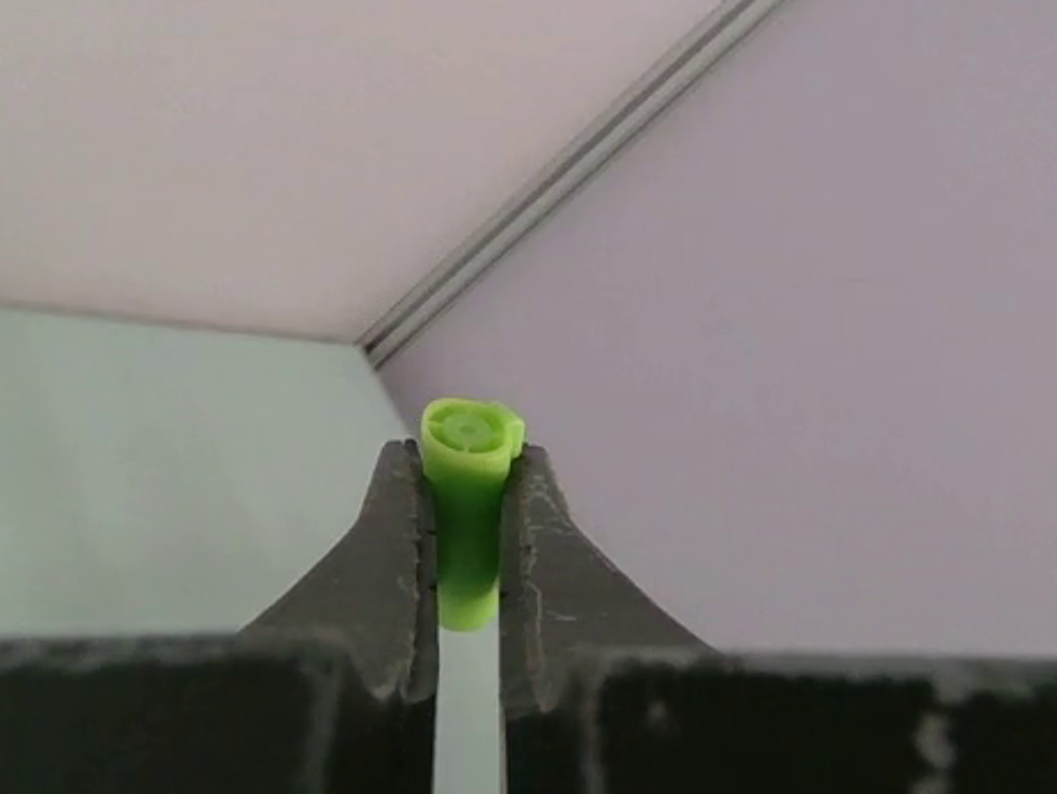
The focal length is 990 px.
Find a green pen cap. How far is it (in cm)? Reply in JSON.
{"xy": [472, 429], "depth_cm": 12.9}
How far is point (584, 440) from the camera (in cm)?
87.8
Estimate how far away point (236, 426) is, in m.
0.73
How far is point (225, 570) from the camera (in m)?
0.64
